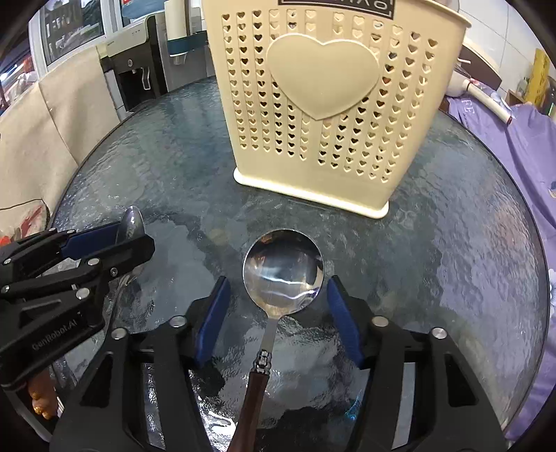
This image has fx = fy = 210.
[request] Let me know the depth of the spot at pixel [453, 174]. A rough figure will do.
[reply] Approx. 20 cm
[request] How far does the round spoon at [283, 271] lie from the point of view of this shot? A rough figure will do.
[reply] Approx. 11 cm
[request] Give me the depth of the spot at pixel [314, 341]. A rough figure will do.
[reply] Approx. 11 cm
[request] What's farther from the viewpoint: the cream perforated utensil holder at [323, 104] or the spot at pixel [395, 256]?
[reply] The spot at pixel [395, 256]
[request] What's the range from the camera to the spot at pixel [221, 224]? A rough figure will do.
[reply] Approx. 16 cm
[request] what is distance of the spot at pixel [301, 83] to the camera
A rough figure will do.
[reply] Approx. 10 cm
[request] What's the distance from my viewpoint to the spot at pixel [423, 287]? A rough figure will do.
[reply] Approx. 12 cm
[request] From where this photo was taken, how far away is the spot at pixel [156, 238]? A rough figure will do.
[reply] Approx. 15 cm
